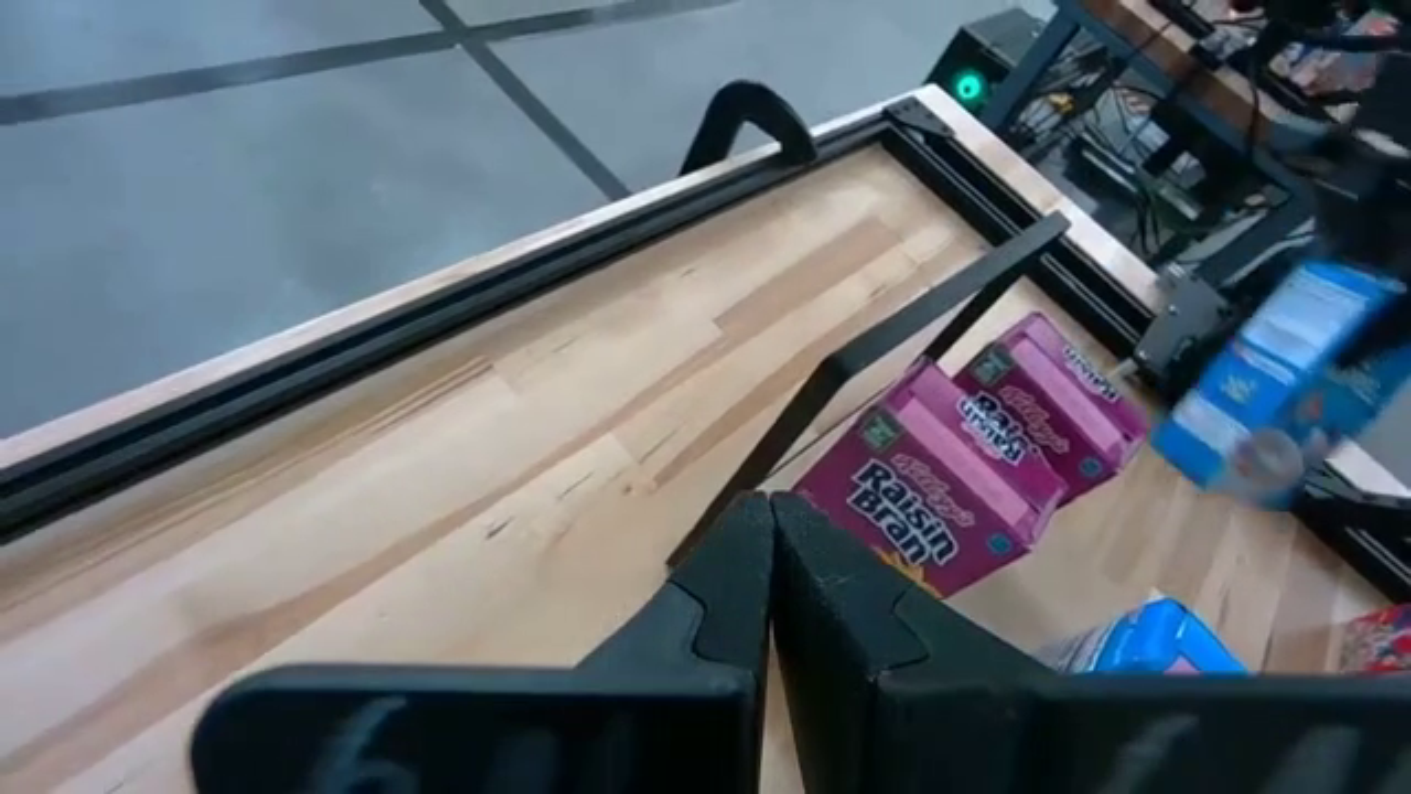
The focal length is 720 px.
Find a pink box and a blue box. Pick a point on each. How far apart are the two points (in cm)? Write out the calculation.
Pink box: at (938, 486), depth ≈ 25.9 cm
Blue box: at (1271, 409), depth ≈ 35.8 cm
Offset across the image ≈ 20.3 cm
Depth offset = 35.8 - 25.9 = 9.9 cm
Distance = √(offset across the image² + depth offset²) = √(20.3² + 9.9²) = 22.6 cm
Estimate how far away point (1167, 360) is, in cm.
63.0
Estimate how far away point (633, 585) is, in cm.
36.7
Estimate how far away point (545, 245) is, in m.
0.45
